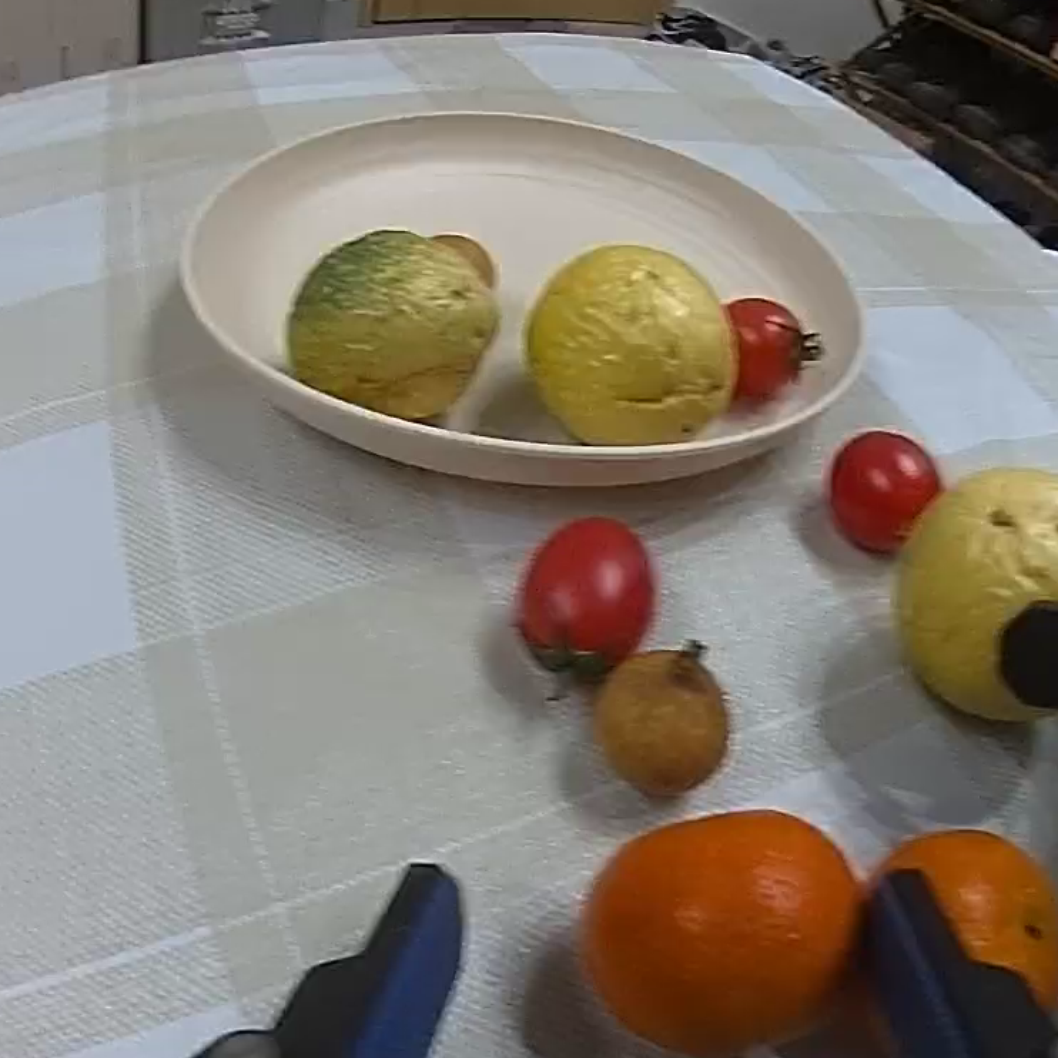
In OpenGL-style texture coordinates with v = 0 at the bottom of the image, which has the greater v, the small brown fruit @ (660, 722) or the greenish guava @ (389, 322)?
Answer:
the greenish guava
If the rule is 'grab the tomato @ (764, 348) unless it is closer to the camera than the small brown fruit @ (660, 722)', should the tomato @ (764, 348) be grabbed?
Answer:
yes
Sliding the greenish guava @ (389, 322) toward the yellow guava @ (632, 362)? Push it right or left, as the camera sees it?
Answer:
right
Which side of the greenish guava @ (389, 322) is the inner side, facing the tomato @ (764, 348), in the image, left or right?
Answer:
right
